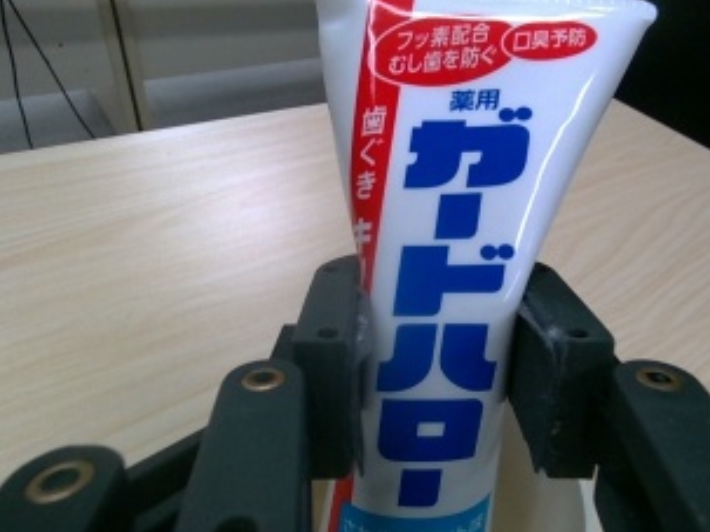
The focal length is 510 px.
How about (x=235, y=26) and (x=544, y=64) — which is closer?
(x=544, y=64)

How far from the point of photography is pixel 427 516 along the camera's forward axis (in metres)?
0.09

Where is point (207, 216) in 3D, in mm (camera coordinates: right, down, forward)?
(-87, -29, 306)

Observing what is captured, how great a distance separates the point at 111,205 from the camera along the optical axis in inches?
12.01

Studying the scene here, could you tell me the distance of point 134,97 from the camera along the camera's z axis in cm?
137.3

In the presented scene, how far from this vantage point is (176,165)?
341 mm

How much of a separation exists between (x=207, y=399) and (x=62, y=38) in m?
1.28

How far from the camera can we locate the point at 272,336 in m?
0.24

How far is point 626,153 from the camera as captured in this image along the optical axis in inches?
16.19

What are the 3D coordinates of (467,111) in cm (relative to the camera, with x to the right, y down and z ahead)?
(1.7, -2.3, 7.6)

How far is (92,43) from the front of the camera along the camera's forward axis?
123.6 centimetres

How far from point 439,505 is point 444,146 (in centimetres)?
6.3

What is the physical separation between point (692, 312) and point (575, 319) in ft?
0.84

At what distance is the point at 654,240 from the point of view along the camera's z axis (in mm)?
328

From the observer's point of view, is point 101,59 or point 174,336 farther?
point 101,59

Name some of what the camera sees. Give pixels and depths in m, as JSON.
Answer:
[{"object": "tube", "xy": [460, 219], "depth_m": 0.080}]

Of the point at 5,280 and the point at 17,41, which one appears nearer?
the point at 5,280

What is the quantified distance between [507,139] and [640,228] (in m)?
0.31
